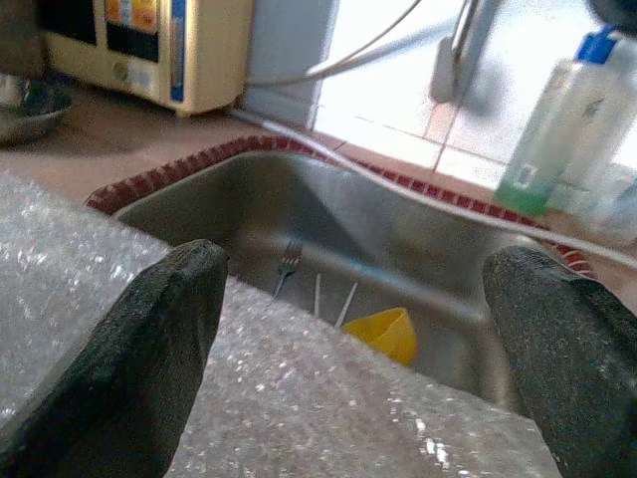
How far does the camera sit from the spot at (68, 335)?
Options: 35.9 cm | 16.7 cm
16.7 cm

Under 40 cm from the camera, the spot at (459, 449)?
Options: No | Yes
Yes

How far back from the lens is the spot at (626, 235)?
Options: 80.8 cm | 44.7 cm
44.7 cm

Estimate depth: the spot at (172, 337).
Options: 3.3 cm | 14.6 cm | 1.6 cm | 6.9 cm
6.9 cm

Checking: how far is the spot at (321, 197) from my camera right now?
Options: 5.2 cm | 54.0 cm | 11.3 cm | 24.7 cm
54.0 cm

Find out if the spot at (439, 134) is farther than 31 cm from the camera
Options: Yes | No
Yes

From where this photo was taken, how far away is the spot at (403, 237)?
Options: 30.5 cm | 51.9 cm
51.9 cm

